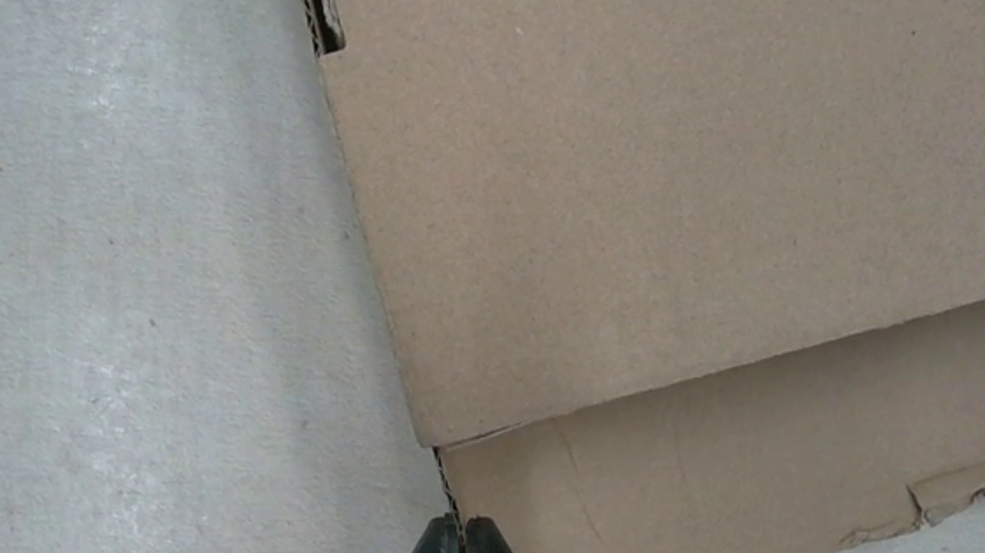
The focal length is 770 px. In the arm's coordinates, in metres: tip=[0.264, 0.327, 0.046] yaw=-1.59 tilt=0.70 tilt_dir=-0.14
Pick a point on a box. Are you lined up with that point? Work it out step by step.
Box: pixel (778, 186)
Going straight down, the gripper lands at: (453, 475)
Error right in the picture ≈ 0.045 m
Error up in the picture ≈ 0.060 m
Picture right, in the arm's axes = (cos(yaw), sin(yaw)) = (cos(-1.59), sin(-1.59)) = (-0.019, -1.000)
Picture up, in the arm's axes = (-sin(yaw), cos(yaw)) = (1.000, -0.019)
Move = error right × picture right + error up × picture up = 0.045 × (-0.019, -1.000) + 0.060 × (1.000, -0.019) = (0.059, -0.046) m
Goal = tip + move = (0.264, 0.327) + (0.059, -0.046) = (0.323, 0.281) m
Length of the move = √(0.059² + (-0.046)²) = 0.075 m
Lined up (within 0.02 m)? 0.075 ≥ 0.02, so no
